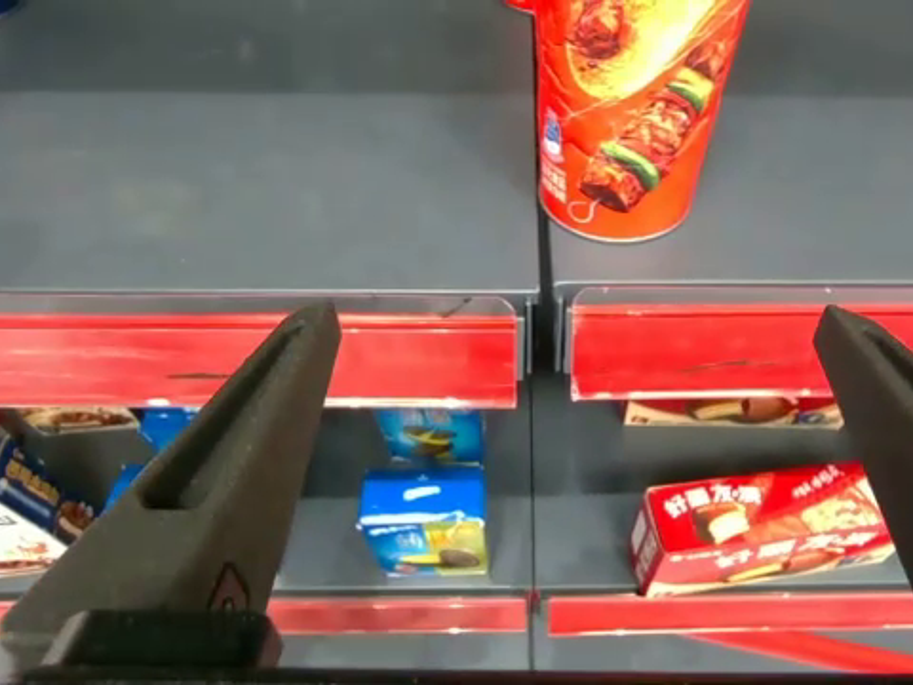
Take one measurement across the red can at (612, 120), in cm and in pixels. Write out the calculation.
Actual span ~ 6.7 cm
Edges: (539, 120), (714, 120)
Span in the image = 714 - 539 = 175 px
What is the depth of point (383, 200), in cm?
27.6
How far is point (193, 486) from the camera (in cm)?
8.1
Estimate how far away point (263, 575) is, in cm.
8.8
